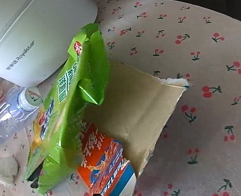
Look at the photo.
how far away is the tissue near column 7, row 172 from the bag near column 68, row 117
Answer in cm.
20.1 centimeters
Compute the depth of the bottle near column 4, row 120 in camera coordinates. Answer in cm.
26.0 centimeters
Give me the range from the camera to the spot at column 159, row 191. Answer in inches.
5.1 inches
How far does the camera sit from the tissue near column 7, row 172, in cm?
23.7 centimeters
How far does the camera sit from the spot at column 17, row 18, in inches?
7.9 inches
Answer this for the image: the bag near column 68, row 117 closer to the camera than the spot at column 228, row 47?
yes
